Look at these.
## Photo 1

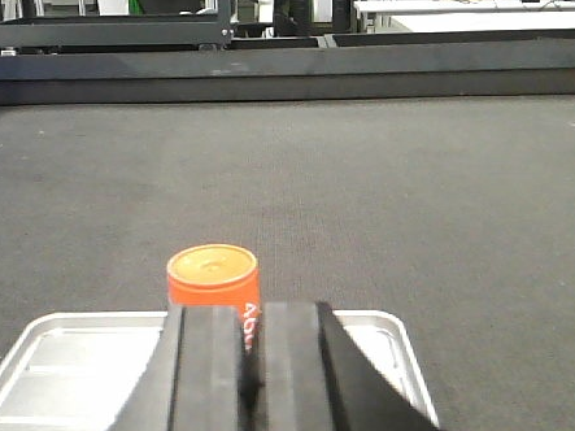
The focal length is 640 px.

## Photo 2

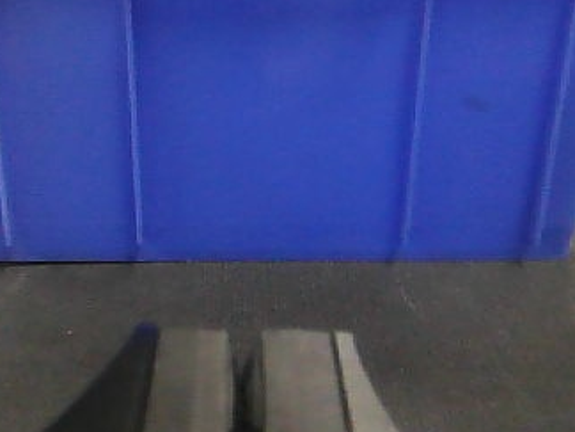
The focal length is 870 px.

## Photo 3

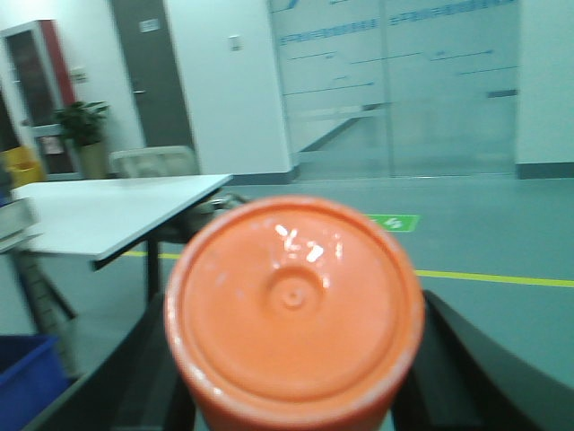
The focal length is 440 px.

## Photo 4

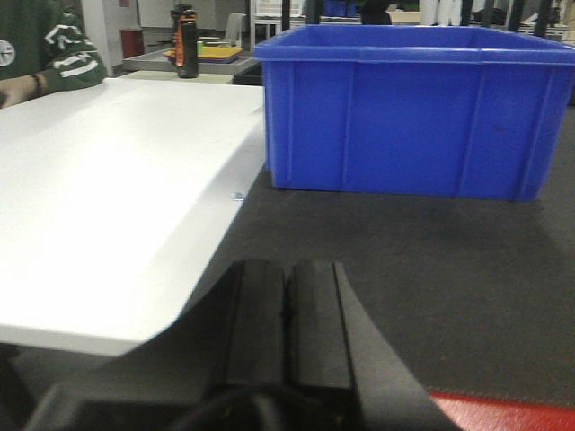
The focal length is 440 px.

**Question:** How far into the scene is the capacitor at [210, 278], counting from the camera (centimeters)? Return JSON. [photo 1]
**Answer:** {"estimate_cm": 32.0}

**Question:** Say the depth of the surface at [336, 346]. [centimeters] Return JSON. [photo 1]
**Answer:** {"estimate_cm": 9.9}

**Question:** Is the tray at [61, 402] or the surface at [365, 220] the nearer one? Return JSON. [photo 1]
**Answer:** {"estimate": "tray at [61, 402]"}

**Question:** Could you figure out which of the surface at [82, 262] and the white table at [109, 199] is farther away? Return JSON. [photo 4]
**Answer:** {"estimate": "white table at [109, 199]"}

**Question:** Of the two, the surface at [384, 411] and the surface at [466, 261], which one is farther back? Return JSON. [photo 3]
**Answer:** {"estimate": "surface at [466, 261]"}

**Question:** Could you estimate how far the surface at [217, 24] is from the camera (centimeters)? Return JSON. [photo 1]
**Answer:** {"estimate_cm": 153.7}

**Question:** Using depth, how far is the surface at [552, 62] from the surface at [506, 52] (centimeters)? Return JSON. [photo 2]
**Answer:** {"estimate_cm": 2.3}

